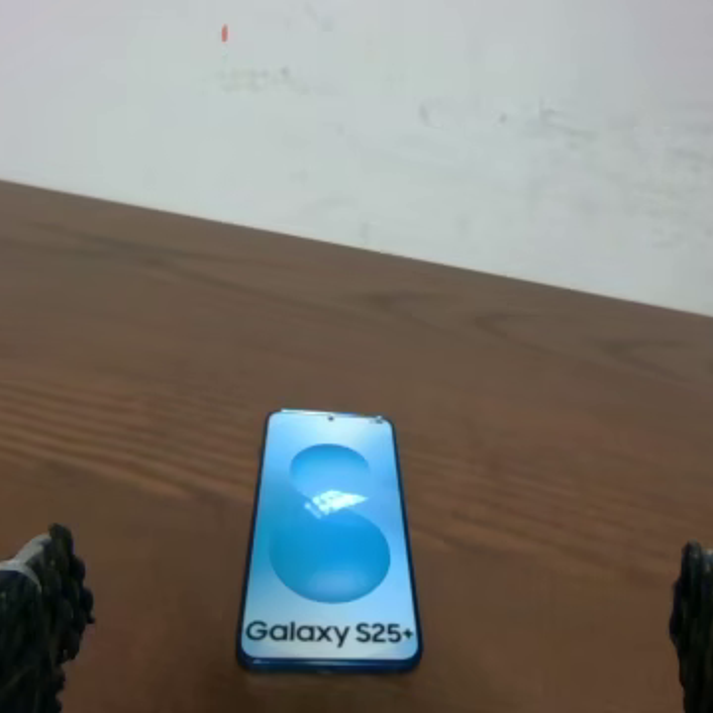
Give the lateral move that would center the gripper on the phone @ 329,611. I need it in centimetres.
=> 2.3 centimeters to the left
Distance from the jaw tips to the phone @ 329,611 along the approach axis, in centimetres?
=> 12.5 centimeters
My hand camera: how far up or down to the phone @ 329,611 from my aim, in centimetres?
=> 14.3 centimeters down
